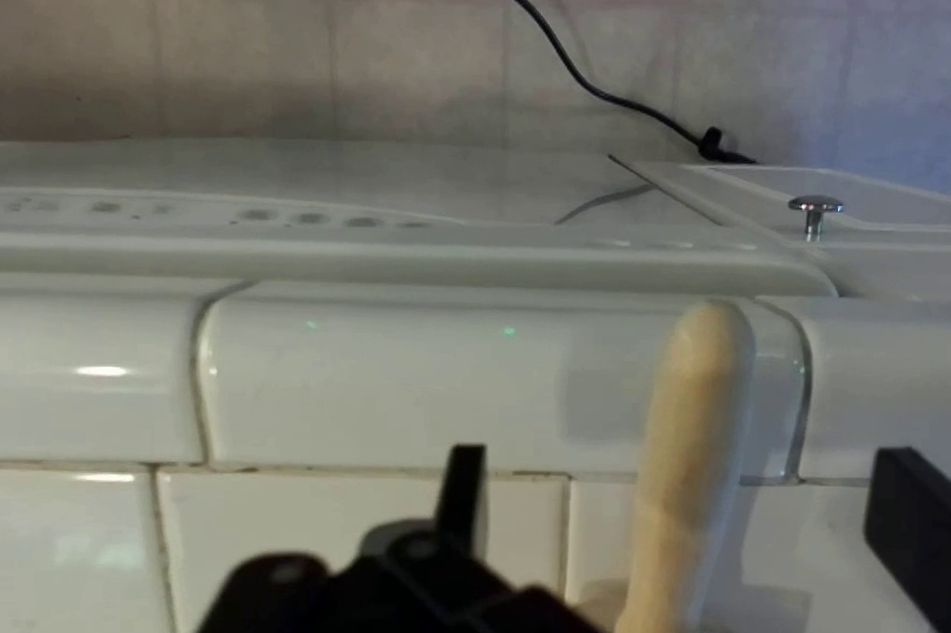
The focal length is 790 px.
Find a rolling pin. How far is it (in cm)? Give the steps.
Location: (698, 406)
Edges: (638, 473), (735, 489)
Apparent size = √((735 − 638)² + (489 − 473)²) = 98 px
Physical size ≈ 2.3 cm
Depth = focal length × physical size ÷ apparent size = 790 × 2.3 ÷ 98 = 18.5 cm
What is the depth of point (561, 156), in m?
1.09
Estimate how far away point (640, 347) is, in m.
0.20
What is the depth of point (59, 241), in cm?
26.6
